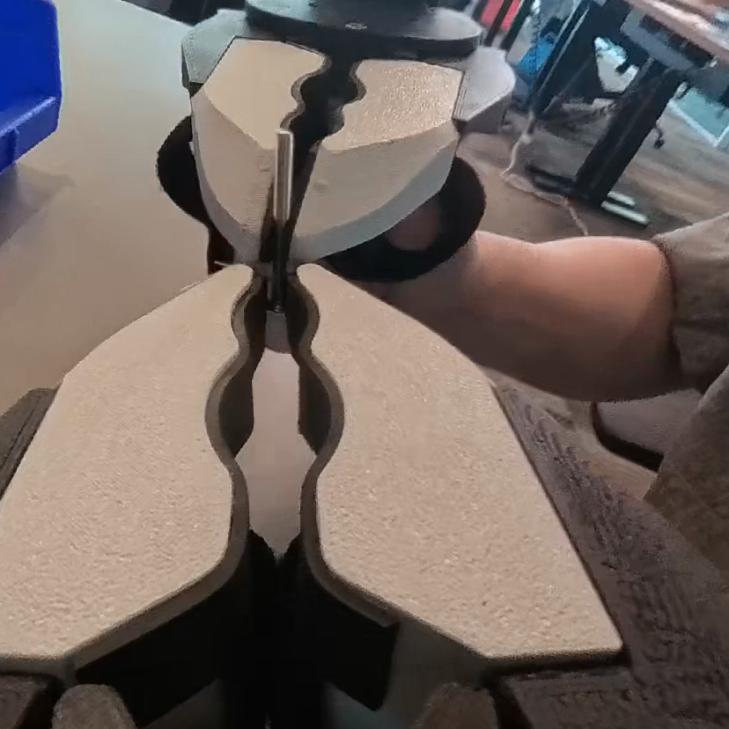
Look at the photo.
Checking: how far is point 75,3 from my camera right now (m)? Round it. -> Approximately 0.70 metres
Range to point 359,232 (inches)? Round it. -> Approximately 5 inches
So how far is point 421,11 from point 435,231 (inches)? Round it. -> Approximately 3 inches
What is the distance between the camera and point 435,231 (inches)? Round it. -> Approximately 8 inches
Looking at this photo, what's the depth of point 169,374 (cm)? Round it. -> Approximately 9 centimetres
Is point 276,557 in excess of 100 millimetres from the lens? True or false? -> True
